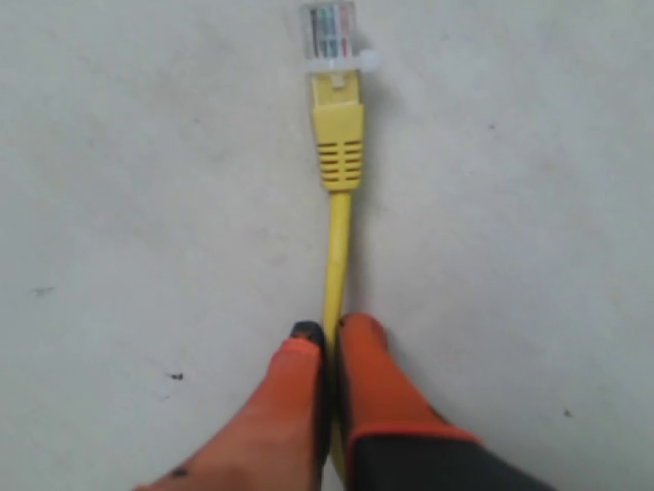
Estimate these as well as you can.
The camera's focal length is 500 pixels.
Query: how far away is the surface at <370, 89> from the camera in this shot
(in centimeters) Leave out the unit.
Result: 11.9
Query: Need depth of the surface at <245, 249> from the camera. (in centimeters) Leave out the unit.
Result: 12.6
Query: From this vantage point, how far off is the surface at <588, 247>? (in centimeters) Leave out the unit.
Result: 13.2
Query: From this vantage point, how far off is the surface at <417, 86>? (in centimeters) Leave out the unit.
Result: 12.0
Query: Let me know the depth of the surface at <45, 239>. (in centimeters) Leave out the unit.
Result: 12.2
